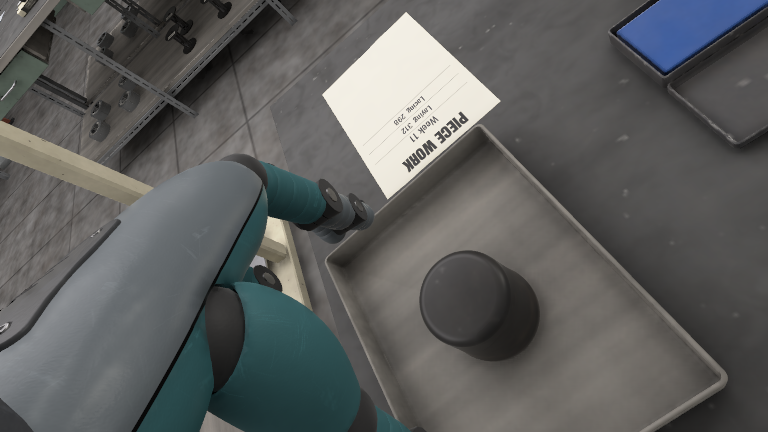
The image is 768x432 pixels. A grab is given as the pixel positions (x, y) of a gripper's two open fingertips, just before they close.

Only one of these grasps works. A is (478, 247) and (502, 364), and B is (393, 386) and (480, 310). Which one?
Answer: A

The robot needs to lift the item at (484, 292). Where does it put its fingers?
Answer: [[449, 360], [508, 253]]

